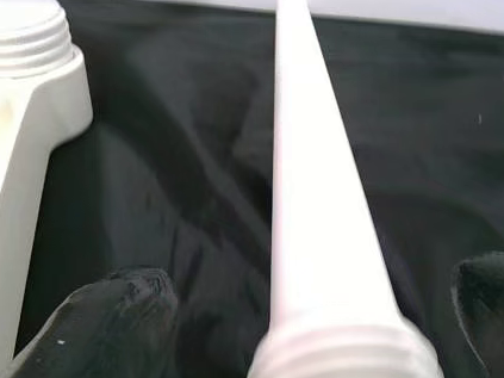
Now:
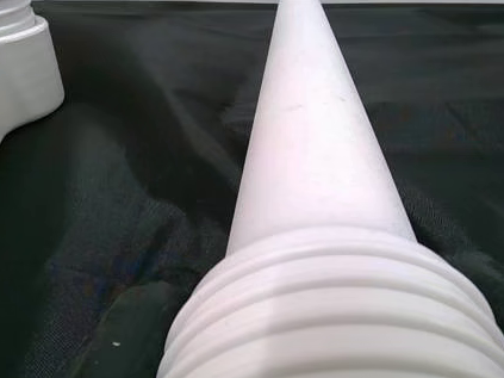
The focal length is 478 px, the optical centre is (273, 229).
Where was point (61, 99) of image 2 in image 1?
[91, 118]
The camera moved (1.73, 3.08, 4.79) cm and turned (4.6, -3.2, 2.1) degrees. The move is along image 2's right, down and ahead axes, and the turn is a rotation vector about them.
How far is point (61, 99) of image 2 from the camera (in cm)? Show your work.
Same point in image 1: (91, 118)
Lens distortion: small
Without the rotation = (91, 118) rotated by (-4.6, 3.2, -2.1) degrees = (120, 166)
Disparity in y = 166 - 99 = 67 px
Pixels from centre = 166 - 229 = -63 px
Depth = (focal length * move down - pixels from centre * move ahead) / disparity = (478 * 3.08 - (-63) * 4.79) / 67 = (1472.24 - (-301.77)) / 67 = 1774.01 / 67 = 26.5 cm
